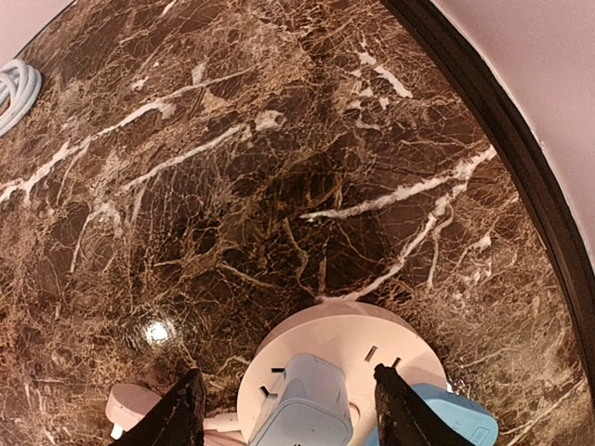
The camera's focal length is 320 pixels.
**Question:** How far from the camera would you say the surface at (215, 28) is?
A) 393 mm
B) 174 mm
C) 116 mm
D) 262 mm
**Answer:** B

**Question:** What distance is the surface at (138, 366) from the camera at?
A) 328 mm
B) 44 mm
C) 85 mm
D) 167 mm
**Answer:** D

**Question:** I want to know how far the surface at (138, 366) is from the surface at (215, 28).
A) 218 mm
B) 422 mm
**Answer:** A

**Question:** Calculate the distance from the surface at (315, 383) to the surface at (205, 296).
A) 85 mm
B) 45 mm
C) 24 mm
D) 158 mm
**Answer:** A

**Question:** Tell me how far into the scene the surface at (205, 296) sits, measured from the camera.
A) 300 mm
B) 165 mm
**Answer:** B

